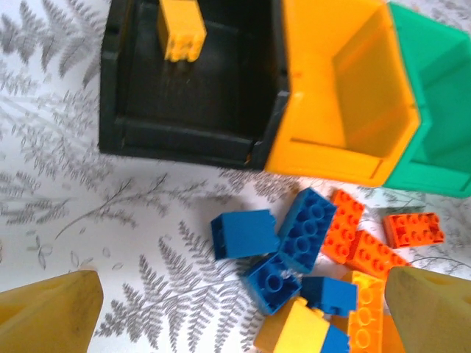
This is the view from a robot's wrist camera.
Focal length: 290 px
(1) If a wipe transition reveals the image starting from the left edge, is the gripper revealed after or before the yellow-orange lego at [180, 25]?
Solution: After.
(2) An instruction says 'move ___ from the red-orange lego at [414, 229] to reach the yellow-orange lego at [180, 25]' in the camera's view. Which word would make it wrong, right or left?
Solution: Right.
(3) To blur out the yellow-orange bin at [350, 121] for privacy, which half of the image should I blur, right or left?
Solution: Right.
(4) To approach the blue lego at [306, 223] from its side facing toward the gripper, should you come in from the right or left, in the camera's view?
Solution: Left.
